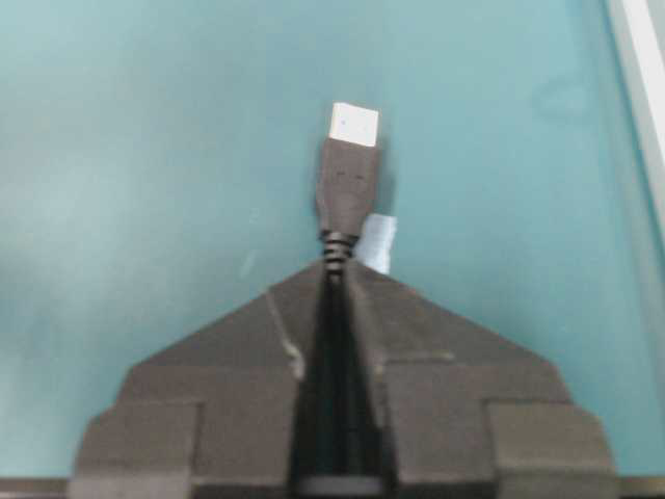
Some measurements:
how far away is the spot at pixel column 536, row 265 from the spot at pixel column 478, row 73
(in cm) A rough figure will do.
6cm
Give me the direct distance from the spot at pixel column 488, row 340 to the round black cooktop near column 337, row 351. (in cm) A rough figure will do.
not found
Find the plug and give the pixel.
column 348, row 172
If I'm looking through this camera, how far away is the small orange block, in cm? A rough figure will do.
can't see any small orange block
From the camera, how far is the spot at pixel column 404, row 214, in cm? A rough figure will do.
16cm
